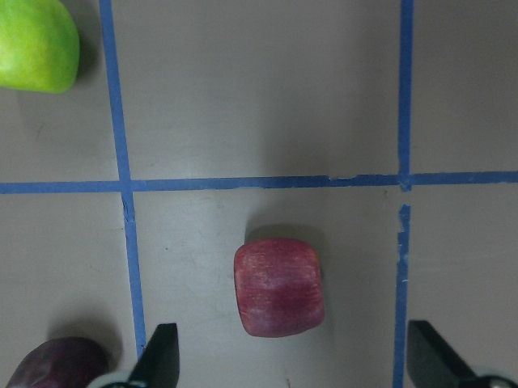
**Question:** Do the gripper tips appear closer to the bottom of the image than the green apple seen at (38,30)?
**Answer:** Yes.

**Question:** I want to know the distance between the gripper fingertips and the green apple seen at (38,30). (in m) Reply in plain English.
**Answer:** Straight-line range from the fingertips to the green apple seen at (38,30): 0.252 m.

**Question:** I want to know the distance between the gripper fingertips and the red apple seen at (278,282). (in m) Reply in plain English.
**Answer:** Straight-line range from the fingertips to the red apple seen at (278,282): 0.110 m.

